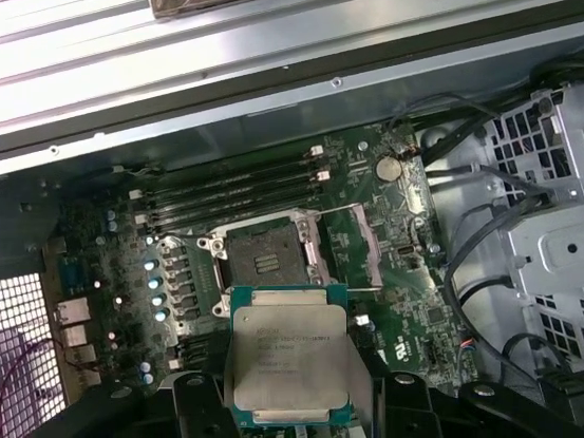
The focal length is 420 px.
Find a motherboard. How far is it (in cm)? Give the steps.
Location: (165, 292)
Endpoints: (58, 253), (444, 258)
Apparent size = √((444 − 58)² + (258 − 253)²) = 386 px
True size ≈ 30.7 cm
Distance from the camera = focal length × true size ÷ apparent size = 420 × 30.7 ÷ 386 = 33.4 cm
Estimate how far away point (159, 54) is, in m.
0.38
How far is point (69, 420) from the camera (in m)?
0.09
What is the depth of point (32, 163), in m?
0.20
